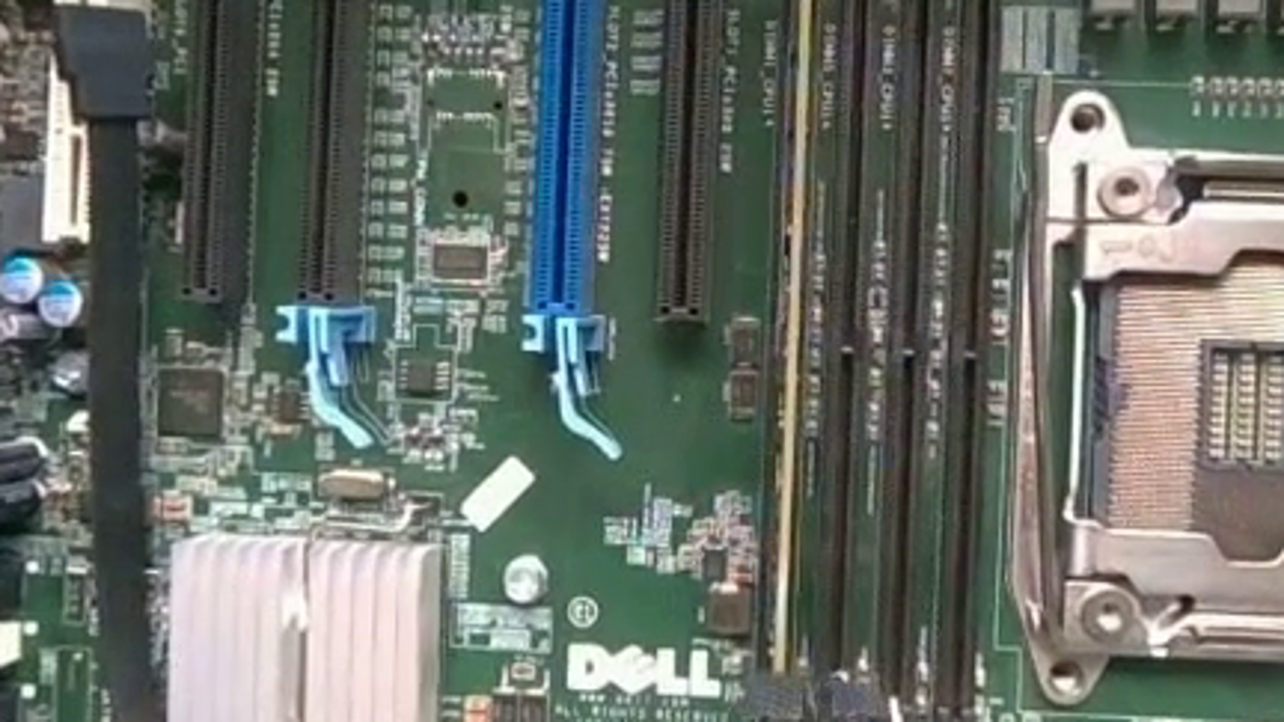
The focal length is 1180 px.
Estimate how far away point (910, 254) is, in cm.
19.8
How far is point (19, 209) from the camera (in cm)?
20.5
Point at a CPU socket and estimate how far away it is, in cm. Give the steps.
Pixel: (1252, 325)
Edges: (1245, 658), (1262, 156)
Span in the image = sqrt((1262 - 1245)^2 + (658 - 156)^2) = 502 px
Actual span ≈ 8.3 cm
Depth = focal length * actual span / span in the image = 1180 * 8.3 / 502 = 19.5 cm
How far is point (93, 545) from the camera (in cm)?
20.0
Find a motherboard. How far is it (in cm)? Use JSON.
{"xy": [830, 102], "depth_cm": 19.9}
